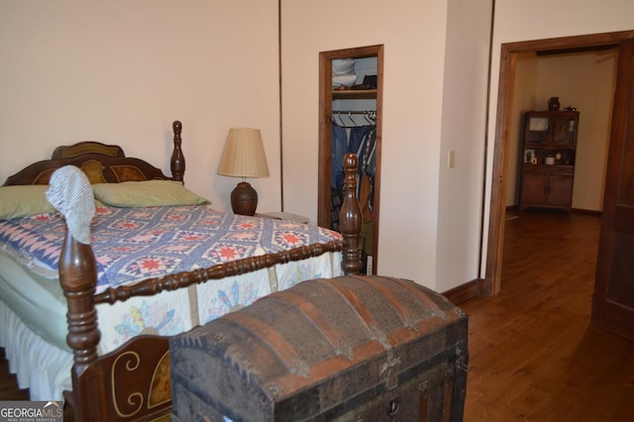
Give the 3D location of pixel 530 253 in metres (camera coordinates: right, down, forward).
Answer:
(2.38, 0.47, 5.46)

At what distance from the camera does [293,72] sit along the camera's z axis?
4.37 metres

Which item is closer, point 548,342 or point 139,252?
point 139,252

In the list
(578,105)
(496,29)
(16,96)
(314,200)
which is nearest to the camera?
(16,96)

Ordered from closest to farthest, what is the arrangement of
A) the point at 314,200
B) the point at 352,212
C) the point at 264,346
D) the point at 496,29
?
the point at 264,346
the point at 352,212
the point at 496,29
the point at 314,200

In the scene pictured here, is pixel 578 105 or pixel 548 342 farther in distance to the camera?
pixel 578 105

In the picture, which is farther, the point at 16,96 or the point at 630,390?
the point at 16,96

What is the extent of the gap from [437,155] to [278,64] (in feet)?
5.97

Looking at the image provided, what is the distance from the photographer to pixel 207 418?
144 centimetres

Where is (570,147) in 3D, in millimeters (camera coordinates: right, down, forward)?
(4168, -1052, 8055)

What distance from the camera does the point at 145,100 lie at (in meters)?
3.64

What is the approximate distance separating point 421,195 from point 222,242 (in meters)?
1.86

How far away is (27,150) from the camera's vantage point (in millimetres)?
3137

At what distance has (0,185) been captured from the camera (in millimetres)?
3035

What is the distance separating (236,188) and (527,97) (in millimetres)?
6365

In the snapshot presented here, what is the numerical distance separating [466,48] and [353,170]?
5.86ft

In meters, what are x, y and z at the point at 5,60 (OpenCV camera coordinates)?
(-1.91, -0.92, 3.00)

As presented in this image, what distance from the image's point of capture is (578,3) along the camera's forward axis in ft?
10.8

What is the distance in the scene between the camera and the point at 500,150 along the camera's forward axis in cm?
381

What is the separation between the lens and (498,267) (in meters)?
4.02

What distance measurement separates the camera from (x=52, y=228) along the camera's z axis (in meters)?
2.44

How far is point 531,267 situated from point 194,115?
3.51m

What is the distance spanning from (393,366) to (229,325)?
51 cm
